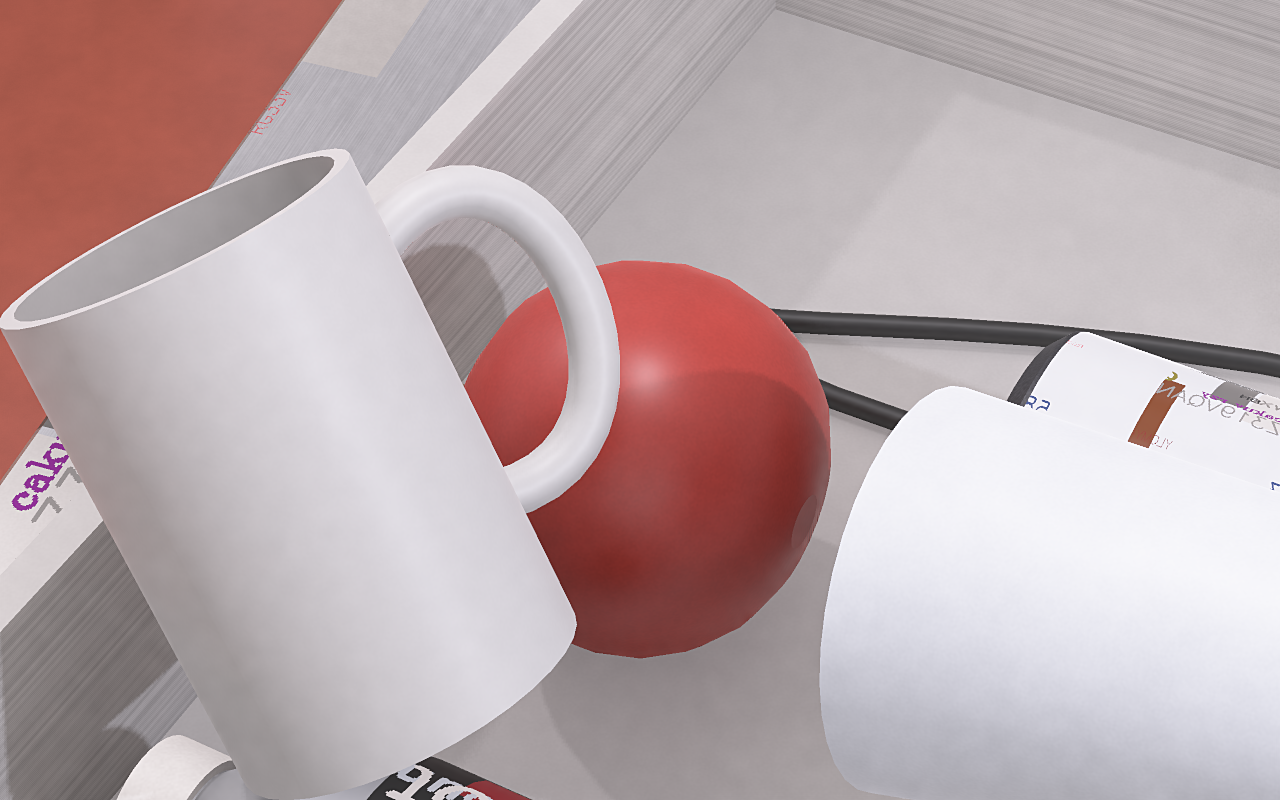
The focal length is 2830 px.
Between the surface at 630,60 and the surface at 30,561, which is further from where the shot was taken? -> The surface at 630,60
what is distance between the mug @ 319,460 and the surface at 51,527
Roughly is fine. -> 88 millimeters
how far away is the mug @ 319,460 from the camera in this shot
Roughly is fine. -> 486 millimeters
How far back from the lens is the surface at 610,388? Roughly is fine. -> 544 millimeters
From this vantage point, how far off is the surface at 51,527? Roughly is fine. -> 549 millimeters
